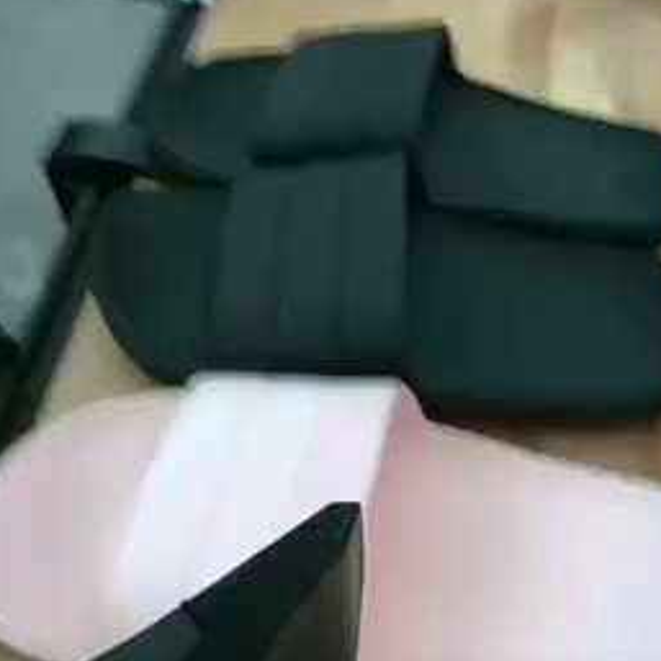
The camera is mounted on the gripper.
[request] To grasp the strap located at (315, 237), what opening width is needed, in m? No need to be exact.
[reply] Just about 0.07 m.
